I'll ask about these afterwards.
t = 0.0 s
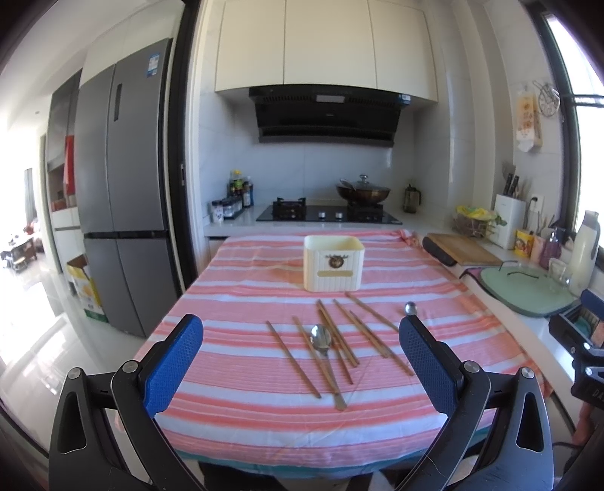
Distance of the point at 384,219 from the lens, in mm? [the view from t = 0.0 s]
Roughly 1214 mm from the viewpoint.
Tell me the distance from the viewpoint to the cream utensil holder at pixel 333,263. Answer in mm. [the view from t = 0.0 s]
The camera is 607 mm from the cream utensil holder at pixel 333,263.
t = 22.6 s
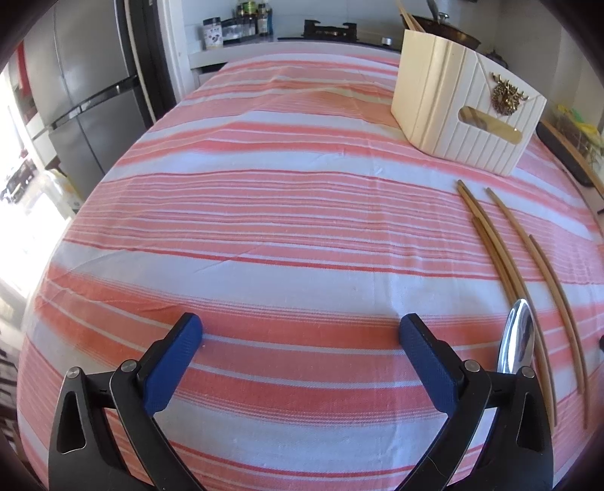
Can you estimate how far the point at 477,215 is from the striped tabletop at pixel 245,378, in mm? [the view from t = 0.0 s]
1148 mm or so.
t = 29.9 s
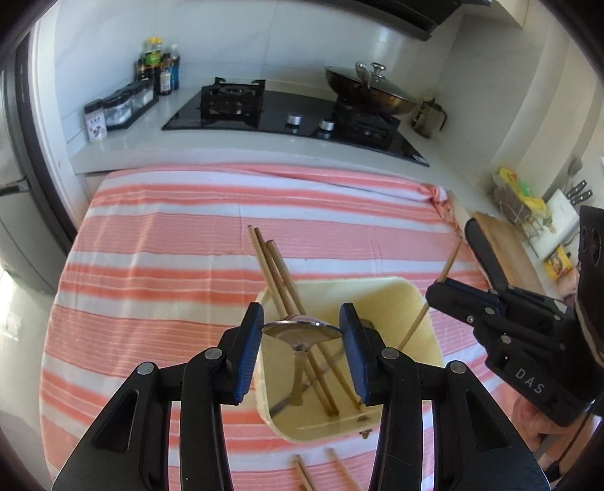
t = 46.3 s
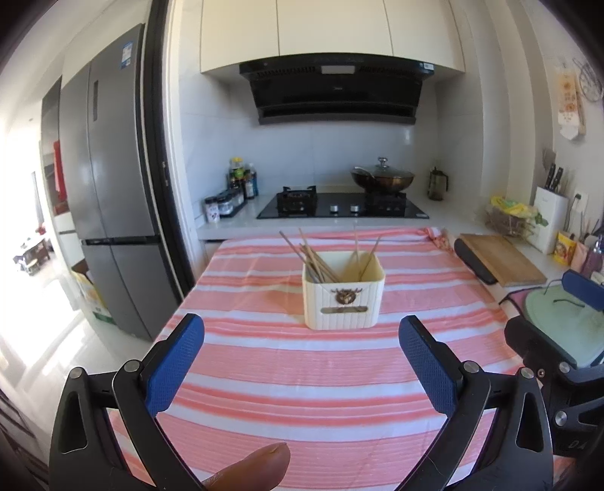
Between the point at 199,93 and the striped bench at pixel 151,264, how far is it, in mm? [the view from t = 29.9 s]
It's about 700 mm.
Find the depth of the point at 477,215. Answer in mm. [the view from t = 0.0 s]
877 mm or so.
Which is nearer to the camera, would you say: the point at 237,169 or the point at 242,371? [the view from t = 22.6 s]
Looks like the point at 242,371.
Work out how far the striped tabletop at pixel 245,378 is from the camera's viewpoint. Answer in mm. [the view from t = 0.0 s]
I'd say 356 mm.
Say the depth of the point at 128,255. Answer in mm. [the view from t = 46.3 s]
I'd estimate 985 mm.
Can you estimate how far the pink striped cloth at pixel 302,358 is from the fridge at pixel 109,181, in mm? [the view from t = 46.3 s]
Roughly 1142 mm.
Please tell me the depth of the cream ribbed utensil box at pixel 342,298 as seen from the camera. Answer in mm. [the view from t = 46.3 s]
The camera is 438 mm from the cream ribbed utensil box at pixel 342,298.
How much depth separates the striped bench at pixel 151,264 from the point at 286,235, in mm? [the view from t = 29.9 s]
by 89 mm
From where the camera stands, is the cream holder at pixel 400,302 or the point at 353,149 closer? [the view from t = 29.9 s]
the cream holder at pixel 400,302
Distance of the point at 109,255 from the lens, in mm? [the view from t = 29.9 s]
About 285 mm.
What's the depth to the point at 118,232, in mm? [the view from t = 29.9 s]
It's 314 mm away.
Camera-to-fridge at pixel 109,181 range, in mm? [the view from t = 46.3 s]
About 810 mm.
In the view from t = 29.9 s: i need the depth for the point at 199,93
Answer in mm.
The point at 199,93 sits about 645 mm away.
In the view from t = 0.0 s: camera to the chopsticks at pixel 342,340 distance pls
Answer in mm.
453 mm.
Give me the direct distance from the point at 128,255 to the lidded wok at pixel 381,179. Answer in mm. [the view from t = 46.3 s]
I get 1293 mm.
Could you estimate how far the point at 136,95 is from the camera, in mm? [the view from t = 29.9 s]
Estimated at 441 mm.
